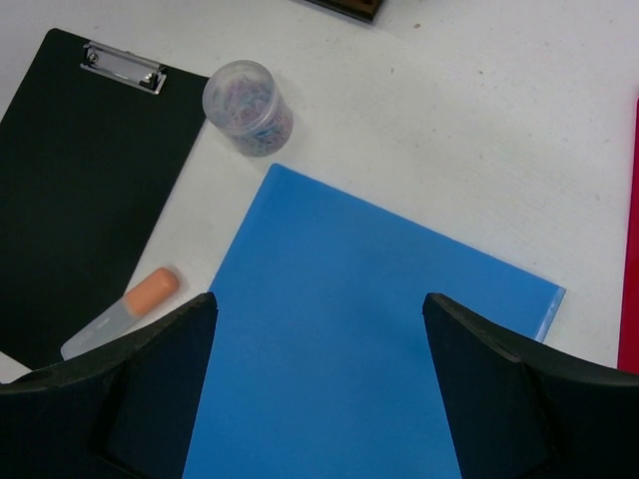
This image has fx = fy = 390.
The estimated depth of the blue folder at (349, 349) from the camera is 0.30 meters.
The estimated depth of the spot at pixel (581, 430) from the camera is 0.06 meters.
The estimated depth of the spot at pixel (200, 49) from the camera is 0.37 meters.
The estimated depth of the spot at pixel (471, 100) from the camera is 0.32 meters.
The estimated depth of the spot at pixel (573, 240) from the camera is 0.29 meters.
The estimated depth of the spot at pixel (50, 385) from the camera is 0.07 meters.
